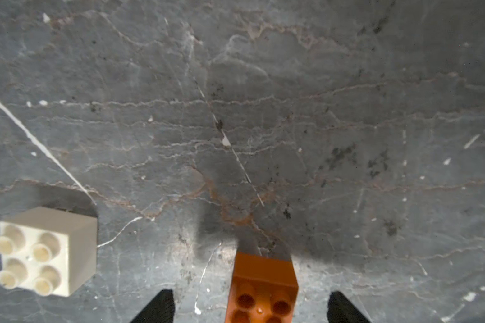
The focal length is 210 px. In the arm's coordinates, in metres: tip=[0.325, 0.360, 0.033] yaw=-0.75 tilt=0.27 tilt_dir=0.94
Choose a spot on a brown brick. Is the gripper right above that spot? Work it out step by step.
Brown brick: pixel (261, 304)
Where the gripper would land: (254, 300)
Gap right in the image ≈ 0.003 m
Gap up in the image ≈ -0.003 m
Image right, in the arm's axes = (cos(yaw), sin(yaw)) = (cos(-0.75), sin(-0.75)) = (0.732, -0.682)
Image up, in the arm's axes = (-sin(yaw), cos(yaw)) = (0.682, 0.732)
Move = gap right × image right + gap up × image up = 0.003 × (0.732, -0.682) + (-0.003) × (0.682, 0.732) = (0.000, -0.004) m
Target = tip + move = (0.325, 0.360) + (0.000, -0.004) = (0.325, 0.356) m
Length of the move = √(0.000² + (-0.004)²) = 0.004 m
Lined up (within 0.02 m)? 0.004 < 0.02, so yes
